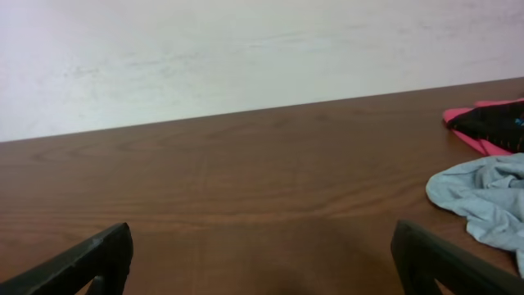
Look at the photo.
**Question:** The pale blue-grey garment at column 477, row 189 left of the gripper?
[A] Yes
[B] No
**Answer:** B

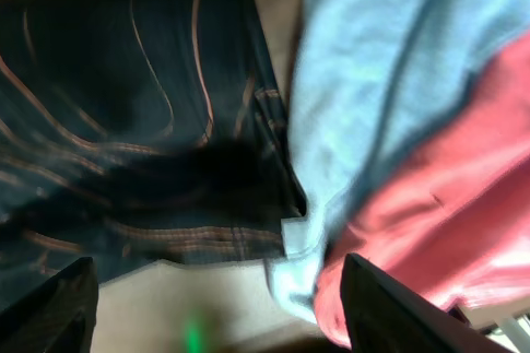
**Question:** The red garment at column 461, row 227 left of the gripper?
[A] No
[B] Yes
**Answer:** A

